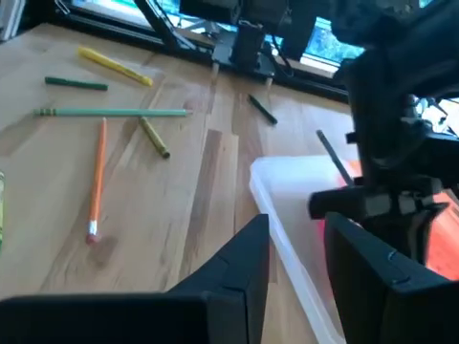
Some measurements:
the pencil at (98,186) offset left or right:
Left: 7 inches.
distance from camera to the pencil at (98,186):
12 inches.
